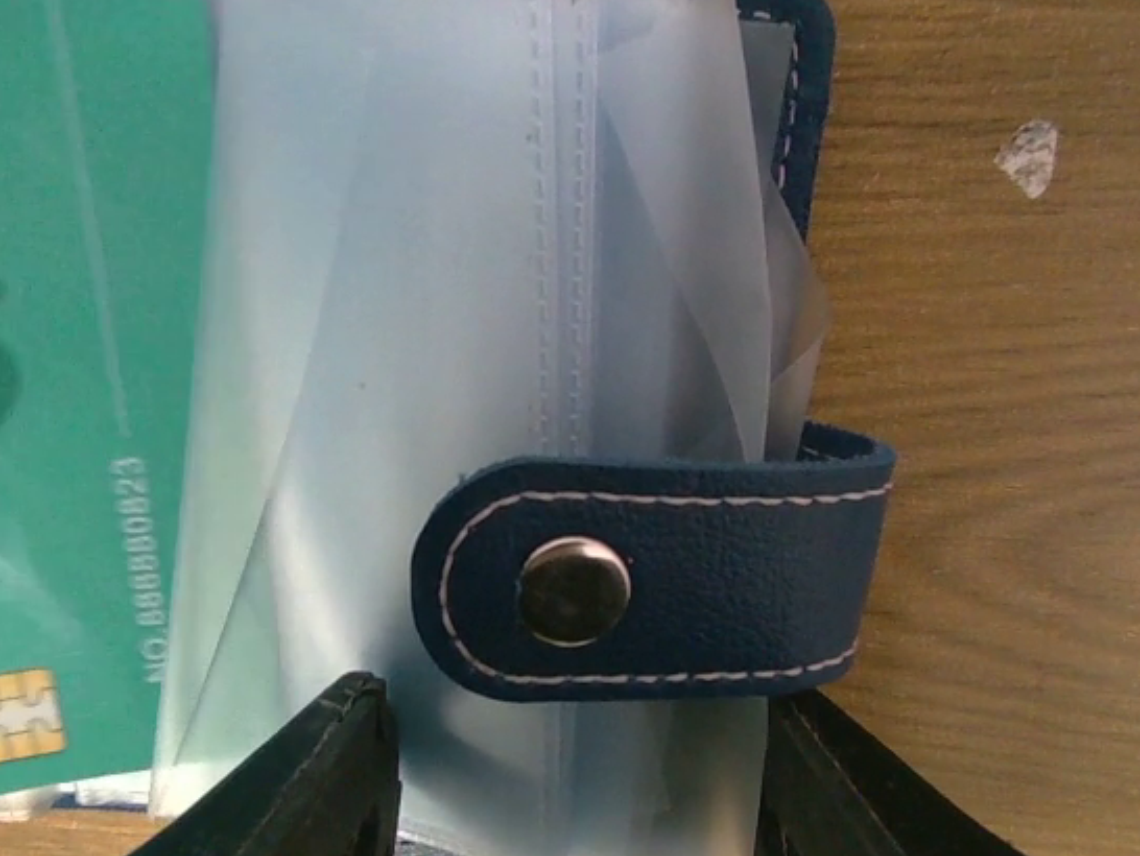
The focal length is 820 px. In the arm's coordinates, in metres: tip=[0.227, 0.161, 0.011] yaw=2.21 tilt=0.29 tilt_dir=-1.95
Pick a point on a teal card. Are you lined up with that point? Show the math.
Teal card: pixel (53, 72)
Where the gripper would land: (569, 716)
Gap right in the picture ≈ -0.053 m
Gap up in the picture ≈ 0.072 m
Picture right, in the arm's axes = (cos(yaw), sin(yaw)) = (cos(2.21), sin(2.21)) = (-0.597, 0.803)
Picture up, in the arm's axes = (-sin(yaw), cos(yaw)) = (-0.803, -0.597)
Move = gap right · picture right + gap up · picture up = -0.053 · (-0.597, 0.803) + 0.072 · (-0.803, -0.597) = (-0.026, -0.086) m
Goal = tip + move = (0.227, 0.161) + (-0.026, -0.086) = (0.201, 0.075) m
Distance to move = √((-0.026)² + (-0.086)²) = 0.090 m
Lined up (within 0.02 m)? 0.090 ≥ 0.02, so no
